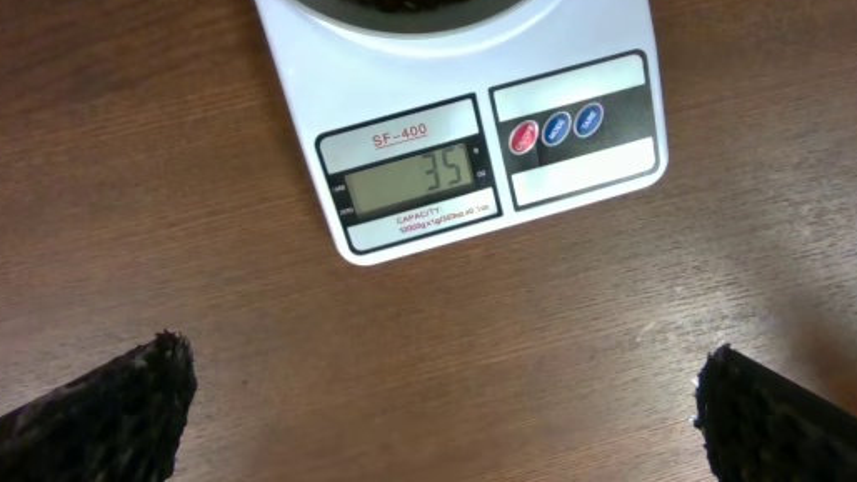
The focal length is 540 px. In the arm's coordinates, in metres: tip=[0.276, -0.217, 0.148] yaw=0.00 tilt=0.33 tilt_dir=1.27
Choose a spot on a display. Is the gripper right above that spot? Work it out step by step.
Display: pixel (427, 174)
Where the gripper would land: (421, 215)
Gap right in the picture ~ 0.003 m
Gap up in the picture ~ 0.018 m
Picture right, in the arm's axes = (cos(yaw), sin(yaw)) = (cos(0.00), sin(0.00)) = (1.000, 0.000)
Picture up, in the arm's axes = (-sin(yaw), cos(yaw)) = (0.000, 1.000)
Move = gap right * picture right + gap up * picture up = 0.003 * (1.000, 0.000) + 0.018 * (0.000, 1.000) = (0.003, 0.018) m
New position = tip + move = (0.276, -0.217) + (0.003, 0.018) = (0.279, -0.199) m
Distance to move = sqrt(0.003**2 + 0.018**2) = 0.018 m
Lined up (within 0.02 m)? 0.018 < 0.02, so yes
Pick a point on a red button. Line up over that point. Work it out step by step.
Red button: pixel (527, 132)
Where the gripper would land: (421, 215)
Gap right in the picture ~ 0.045 m
Gap up in the picture ~ 0.036 m
Picture right, in the arm's axes = (cos(yaw), sin(yaw)) = (cos(0.00), sin(0.00)) = (1.000, 0.000)
Picture up, in the arm's axes = (-sin(yaw), cos(yaw)) = (0.000, 1.000)
Move = gap right * picture right + gap up * picture up = 0.045 * (1.000, 0.000) + 0.036 * (0.000, 1.000) = (0.045, 0.036) m
New position = tip + move = (0.276, -0.217) + (0.045, 0.036) = (0.321, -0.181) m
Distance to move = sqrt(0.045**2 + 0.036**2) = 0.058 m
Lined up before the move (within 0.02 m)? 0.058 >= 0.02, so no
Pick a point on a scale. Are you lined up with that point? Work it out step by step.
Scale: pixel (482, 129)
Where the gripper would land: (421, 215)
Gap right in the picture ~ 0.025 m
Gap up in the picture ~ 0.037 m
Picture right, in the arm's axes = (cos(yaw), sin(yaw)) = (cos(0.00), sin(0.00)) = (1.000, 0.000)
Picture up, in the arm's axes = (-sin(yaw), cos(yaw)) = (0.000, 1.000)
Move = gap right * picture right + gap up * picture up = 0.025 * (1.000, 0.000) + 0.037 * (0.000, 1.000) = (0.025, 0.037) m
New position = tip + move = (0.276, -0.217) + (0.025, 0.037) = (0.301, -0.180) m
Distance to move = sqrt(0.025**2 + 0.037**2) = 0.045 m
Lined up (within 0.02 m)? 0.045 >= 0.02, so no
